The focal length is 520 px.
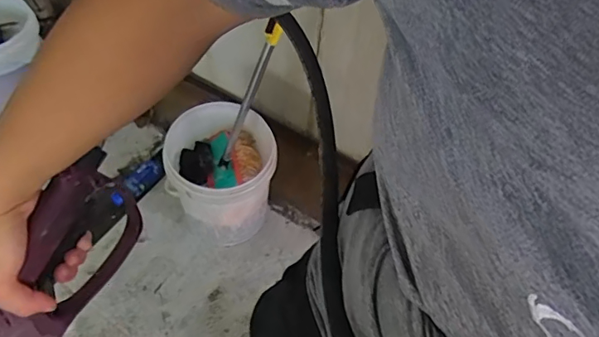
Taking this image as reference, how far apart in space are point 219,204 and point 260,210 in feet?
0.930

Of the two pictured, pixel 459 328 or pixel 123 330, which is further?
pixel 123 330

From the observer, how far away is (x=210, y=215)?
1.369 m

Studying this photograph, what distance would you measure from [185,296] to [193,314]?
0.185ft

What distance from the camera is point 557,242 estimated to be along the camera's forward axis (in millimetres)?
202

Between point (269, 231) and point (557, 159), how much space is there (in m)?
1.434

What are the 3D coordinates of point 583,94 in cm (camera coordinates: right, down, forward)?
(9.7, -2.5, 18.0)

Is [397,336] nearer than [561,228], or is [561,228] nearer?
[561,228]

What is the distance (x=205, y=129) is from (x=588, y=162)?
1354 mm

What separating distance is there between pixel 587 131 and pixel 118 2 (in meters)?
0.289

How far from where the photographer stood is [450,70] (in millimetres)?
208

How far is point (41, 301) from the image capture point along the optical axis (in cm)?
43.6

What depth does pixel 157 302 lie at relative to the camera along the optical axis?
1.434m

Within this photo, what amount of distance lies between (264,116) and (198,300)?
56.4 cm

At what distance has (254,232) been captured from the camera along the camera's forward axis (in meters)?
1.569

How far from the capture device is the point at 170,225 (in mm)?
1605

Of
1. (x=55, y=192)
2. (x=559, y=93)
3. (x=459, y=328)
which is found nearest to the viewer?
(x=559, y=93)

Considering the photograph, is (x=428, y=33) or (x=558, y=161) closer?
(x=558, y=161)

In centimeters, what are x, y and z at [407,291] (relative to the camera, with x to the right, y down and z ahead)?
(6.5, 7.4, 31.4)

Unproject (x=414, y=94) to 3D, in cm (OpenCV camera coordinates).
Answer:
(5.2, -3.3, 23.6)

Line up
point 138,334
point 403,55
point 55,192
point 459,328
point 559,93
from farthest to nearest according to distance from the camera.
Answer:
point 138,334, point 55,192, point 459,328, point 403,55, point 559,93

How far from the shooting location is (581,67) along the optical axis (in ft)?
0.592

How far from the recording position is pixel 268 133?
1.507 meters
